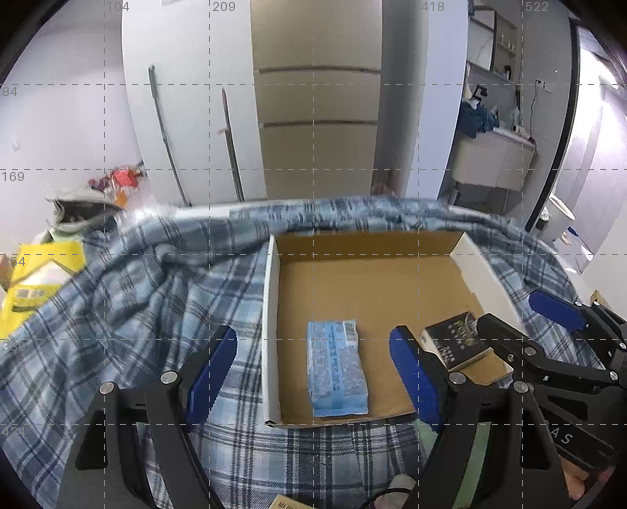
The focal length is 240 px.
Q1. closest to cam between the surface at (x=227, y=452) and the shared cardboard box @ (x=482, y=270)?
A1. The surface at (x=227, y=452)

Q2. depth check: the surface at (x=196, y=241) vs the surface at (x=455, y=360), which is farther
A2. The surface at (x=196, y=241)

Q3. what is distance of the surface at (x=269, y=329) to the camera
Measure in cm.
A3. Roughly 17.8 cm

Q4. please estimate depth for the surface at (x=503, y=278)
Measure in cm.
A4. Roughly 26.2 cm

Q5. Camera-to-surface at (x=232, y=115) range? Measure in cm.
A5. Roughly 120.1 cm

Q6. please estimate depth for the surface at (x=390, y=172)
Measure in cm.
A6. Roughly 142.0 cm

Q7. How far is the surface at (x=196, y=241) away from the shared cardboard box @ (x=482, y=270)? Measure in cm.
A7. Roughly 34.0 cm

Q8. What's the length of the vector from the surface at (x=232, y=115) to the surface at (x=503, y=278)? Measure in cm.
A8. Roughly 152.1 cm

